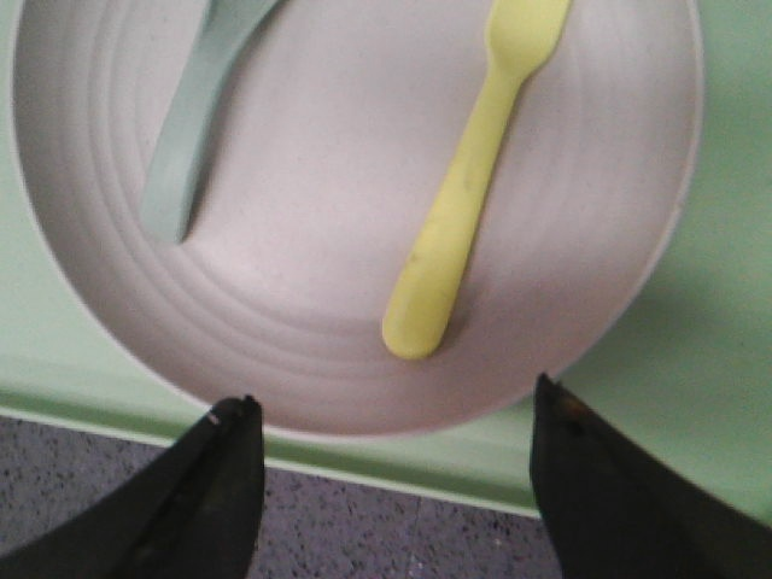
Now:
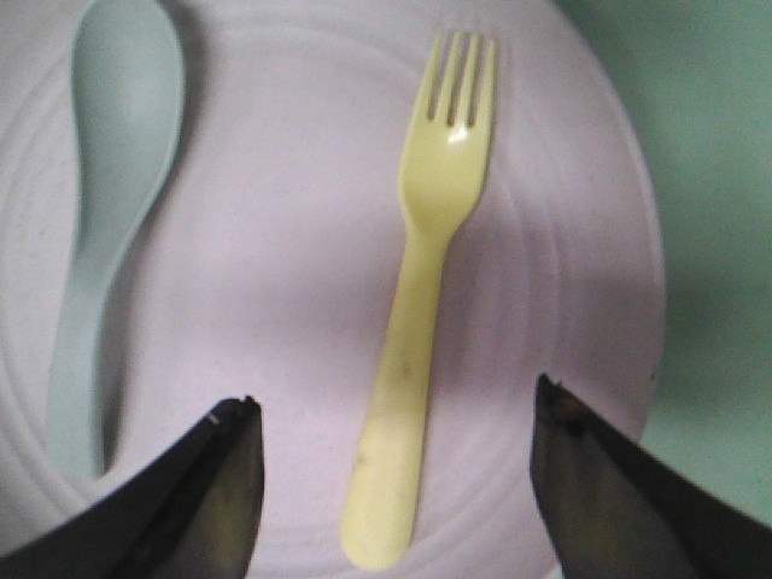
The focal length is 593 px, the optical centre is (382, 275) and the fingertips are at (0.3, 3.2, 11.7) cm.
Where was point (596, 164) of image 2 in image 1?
[657, 39]
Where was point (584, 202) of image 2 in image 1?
[640, 72]
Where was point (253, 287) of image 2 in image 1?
[343, 98]
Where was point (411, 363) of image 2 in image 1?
[472, 182]
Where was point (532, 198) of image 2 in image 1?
[595, 64]
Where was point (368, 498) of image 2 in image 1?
[413, 292]
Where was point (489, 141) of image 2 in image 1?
[567, 6]
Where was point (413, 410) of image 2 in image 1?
[466, 221]
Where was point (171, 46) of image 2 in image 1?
out of view
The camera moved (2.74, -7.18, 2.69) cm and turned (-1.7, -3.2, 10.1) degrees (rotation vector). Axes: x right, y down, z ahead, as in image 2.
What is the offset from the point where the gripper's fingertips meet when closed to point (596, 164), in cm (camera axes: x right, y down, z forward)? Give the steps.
In image 1: (657, 39)
Lens distortion: small
Without the rotation = (657, 39) rotated by (1.7, 3.2, -10.1) degrees = (653, -38)
Parallax in y = -38 - 164 = -202 px
Pixels from centre = -38 - 275 = -313 px
Depth = (focal length * move down - pixels from centre * move ahead) / parallax = (593 * (-7.18) - (-313) * 2.69) / (-202) = (-4257.74 - (-841.97)) / (-202) = -3415.77 / (-202) = 16.9 cm
Right of the camera = (x - centre x) * depth / focal length = (596 - 382) * 16.9 / 593 = 6.1 cm
Down from the camera = (y - centre y) * depth / focal length = (164 - 275) * 16.9 / 593 = -3.2 cm
From the fingertips = (right, down, depth) - fingertips = (6.1, -3.2, 16.9) - (0.3, 3.2, 11.7) = (5.8, -6.4, 5.2) cm
Between the fingers? no
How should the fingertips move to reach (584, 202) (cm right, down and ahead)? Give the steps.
In image 1: (640, 72)
Lens distortion: small
Without the rotation = (640, 72) rotated by (1.7, 3.2, -10.1) degrees = (640, 0)
Parallax in y = 0 - 202 = -202 px
Pixels from centre = 0 - 275 = -275 px
Depth = (focal length * move down - pixels from centre * move ahead) / parallax = (593 * (-7.18) - (-275) * 2.69) / (-202) = (-4257.74 - (-739.75)) / (-202) = -3517.99 / (-202) = 17.4 cm
Right of the camera = (x - centre x) * depth / focal length = (584 - 382) * 17.4 / 593 = 5.9 cm
Down from the camera = (y - centre y) * depth / focal length = (202 - 275) * 17.4 / 593 = -2.1 cm
From the fingertips = (right, down, depth) - fingertips = (5.9, -2.1, 17.4) - (0.3, 3.2, 11.7) = (5.6, -5.3, 5.7) cm
Between the fingers? no
